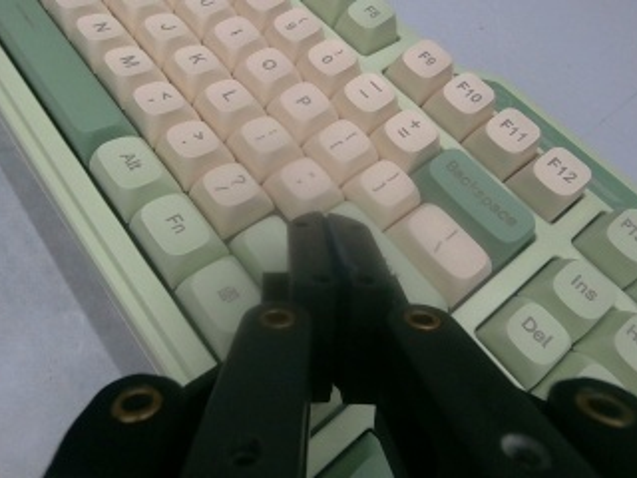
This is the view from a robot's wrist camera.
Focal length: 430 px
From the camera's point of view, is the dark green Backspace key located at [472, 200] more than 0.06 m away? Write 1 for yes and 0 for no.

1

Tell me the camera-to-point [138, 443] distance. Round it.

0.05 m

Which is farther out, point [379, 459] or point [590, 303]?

Point [590, 303]

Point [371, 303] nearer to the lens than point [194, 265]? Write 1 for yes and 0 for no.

1

